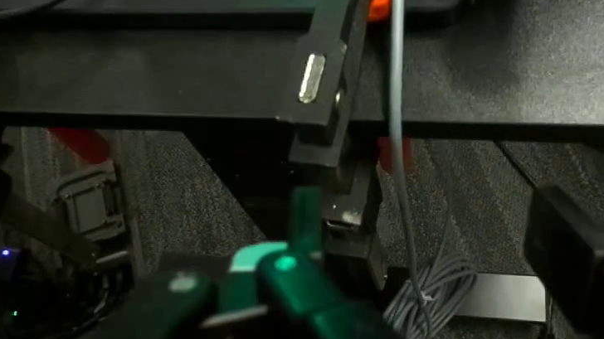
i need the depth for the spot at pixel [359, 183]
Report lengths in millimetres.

355 millimetres

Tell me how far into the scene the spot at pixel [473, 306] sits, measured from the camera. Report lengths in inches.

42.3 inches

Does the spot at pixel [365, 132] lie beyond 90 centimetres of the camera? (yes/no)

no

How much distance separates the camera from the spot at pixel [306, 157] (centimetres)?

28.9 centimetres

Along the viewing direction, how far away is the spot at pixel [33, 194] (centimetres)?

139.9 centimetres

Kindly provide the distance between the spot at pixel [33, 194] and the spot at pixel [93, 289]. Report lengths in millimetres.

335 millimetres

